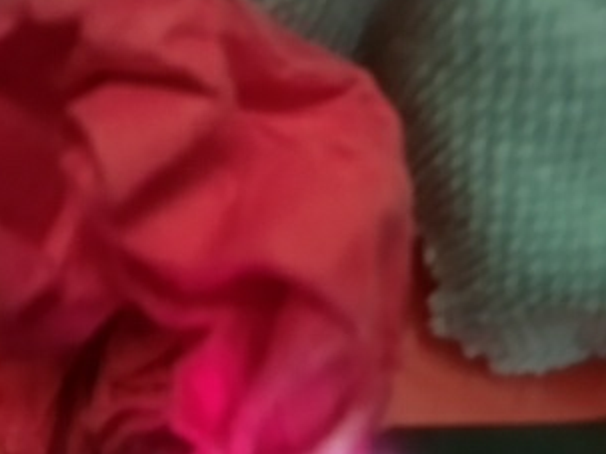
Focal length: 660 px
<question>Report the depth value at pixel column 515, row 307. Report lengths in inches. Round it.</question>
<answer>3 in</answer>
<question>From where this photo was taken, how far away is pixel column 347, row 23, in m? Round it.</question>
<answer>0.06 m</answer>
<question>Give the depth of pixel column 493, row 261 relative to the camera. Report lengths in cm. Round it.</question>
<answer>7 cm</answer>
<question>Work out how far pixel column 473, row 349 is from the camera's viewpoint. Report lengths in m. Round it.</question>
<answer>0.08 m</answer>
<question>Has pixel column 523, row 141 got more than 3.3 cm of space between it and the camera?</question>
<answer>yes</answer>
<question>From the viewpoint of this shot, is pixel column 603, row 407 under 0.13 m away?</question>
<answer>yes</answer>
